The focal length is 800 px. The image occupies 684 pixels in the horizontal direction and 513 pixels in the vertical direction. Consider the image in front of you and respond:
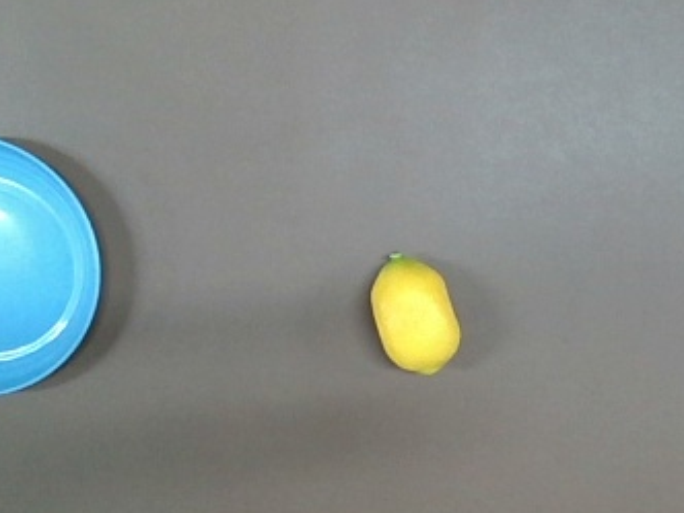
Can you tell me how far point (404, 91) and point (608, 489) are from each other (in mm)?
356

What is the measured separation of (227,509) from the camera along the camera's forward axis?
0.66 meters

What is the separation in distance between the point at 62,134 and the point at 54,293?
0.399 feet

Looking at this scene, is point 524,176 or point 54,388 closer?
point 524,176

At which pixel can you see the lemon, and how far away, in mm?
[415, 314], 568 mm

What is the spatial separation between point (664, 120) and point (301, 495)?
413 mm

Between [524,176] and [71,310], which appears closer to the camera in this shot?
[524,176]

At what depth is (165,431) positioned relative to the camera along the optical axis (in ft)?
2.17

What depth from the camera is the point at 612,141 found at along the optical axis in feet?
1.95

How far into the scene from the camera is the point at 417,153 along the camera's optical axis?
61.5 cm

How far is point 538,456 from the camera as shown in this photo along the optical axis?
2.039 feet

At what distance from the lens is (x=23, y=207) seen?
64.7 cm

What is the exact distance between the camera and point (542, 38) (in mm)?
594

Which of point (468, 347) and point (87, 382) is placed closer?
point (468, 347)

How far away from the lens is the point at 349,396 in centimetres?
63.8

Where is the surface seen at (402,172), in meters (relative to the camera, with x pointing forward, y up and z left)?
(0.617, 0.065, -0.048)

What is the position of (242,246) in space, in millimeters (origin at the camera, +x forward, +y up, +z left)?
(639, 7, 75)

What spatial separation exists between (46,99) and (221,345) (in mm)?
228
